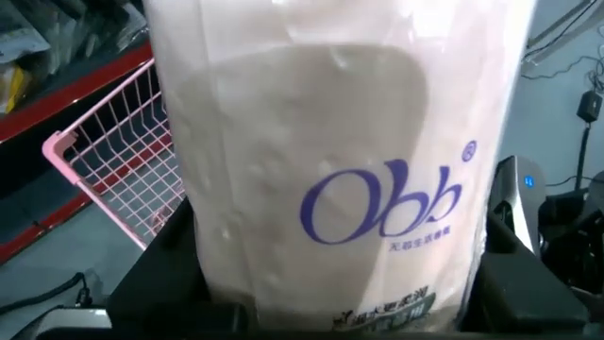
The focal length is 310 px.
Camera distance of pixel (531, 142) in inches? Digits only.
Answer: 65.7
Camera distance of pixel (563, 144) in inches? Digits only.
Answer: 67.9
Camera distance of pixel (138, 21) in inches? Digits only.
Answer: 30.2
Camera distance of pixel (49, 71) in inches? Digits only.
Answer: 26.1
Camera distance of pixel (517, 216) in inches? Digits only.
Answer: 46.6
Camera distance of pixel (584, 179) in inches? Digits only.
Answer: 64.6
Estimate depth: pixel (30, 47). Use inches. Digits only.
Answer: 24.7
